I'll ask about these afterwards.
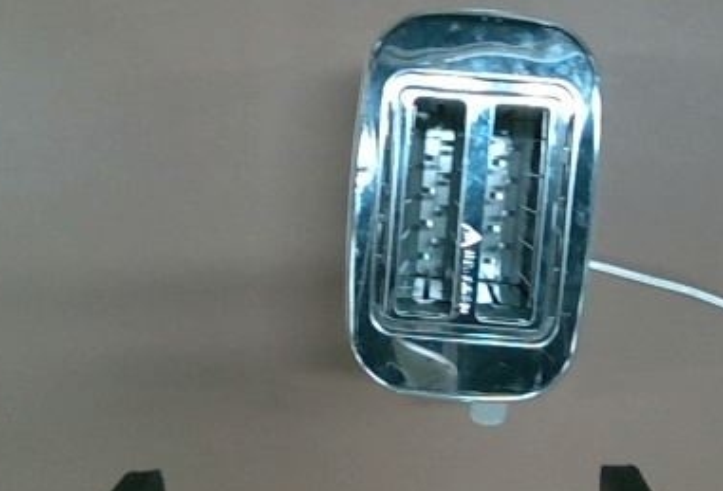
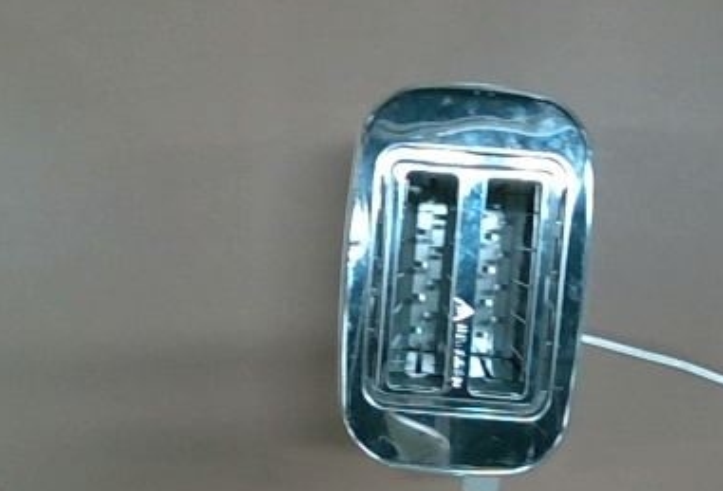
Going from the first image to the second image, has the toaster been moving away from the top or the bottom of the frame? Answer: The top.
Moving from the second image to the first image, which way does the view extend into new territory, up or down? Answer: Down.
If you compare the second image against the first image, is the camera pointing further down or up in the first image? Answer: Down.
